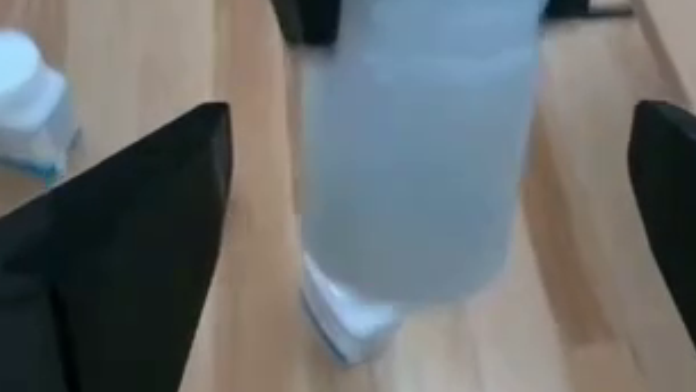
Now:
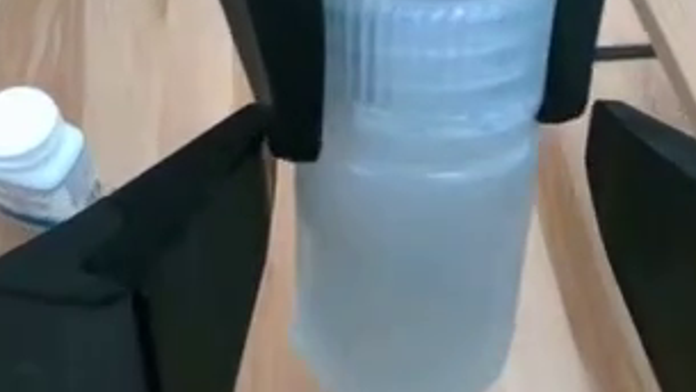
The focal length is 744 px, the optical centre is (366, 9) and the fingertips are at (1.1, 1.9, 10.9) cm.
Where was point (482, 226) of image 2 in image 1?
[487, 121]
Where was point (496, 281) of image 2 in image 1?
[496, 184]
